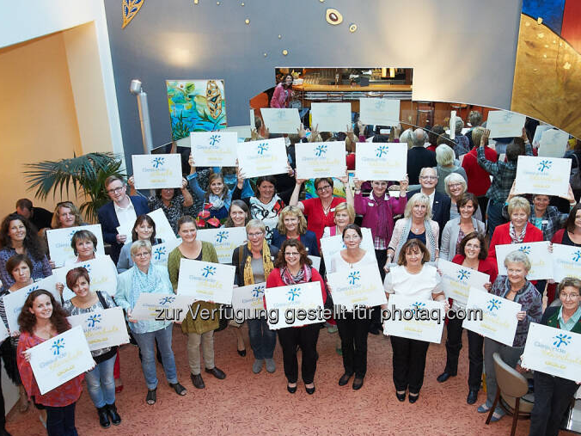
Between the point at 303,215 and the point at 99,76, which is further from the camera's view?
the point at 99,76

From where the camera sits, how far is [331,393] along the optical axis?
5559mm

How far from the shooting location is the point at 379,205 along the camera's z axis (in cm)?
609

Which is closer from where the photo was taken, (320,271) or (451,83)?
(320,271)

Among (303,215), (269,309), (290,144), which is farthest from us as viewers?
(290,144)

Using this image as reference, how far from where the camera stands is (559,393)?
14.3 ft

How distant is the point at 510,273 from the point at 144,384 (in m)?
3.72

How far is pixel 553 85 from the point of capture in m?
8.51

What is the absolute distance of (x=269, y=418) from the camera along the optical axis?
5249mm

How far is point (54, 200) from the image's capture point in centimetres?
912

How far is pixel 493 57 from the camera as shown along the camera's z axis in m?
8.68

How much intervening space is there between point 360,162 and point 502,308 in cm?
243

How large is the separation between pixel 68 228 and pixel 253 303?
1951 millimetres

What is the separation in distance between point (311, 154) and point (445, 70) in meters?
3.55

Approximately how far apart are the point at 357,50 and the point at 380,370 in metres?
5.20

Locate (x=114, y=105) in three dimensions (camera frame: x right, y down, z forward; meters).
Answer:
(-2.75, -1.76, 9.39)

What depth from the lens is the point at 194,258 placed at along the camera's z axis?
213 inches

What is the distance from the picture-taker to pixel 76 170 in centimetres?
708

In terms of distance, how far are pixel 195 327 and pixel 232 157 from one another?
225cm

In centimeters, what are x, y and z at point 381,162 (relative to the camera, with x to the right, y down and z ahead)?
(98, -59, 624)

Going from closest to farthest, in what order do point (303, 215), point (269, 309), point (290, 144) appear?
point (269, 309) → point (303, 215) → point (290, 144)

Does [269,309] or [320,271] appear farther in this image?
[320,271]

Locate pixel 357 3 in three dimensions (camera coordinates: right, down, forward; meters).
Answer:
(1.02, -3.22, 8.81)
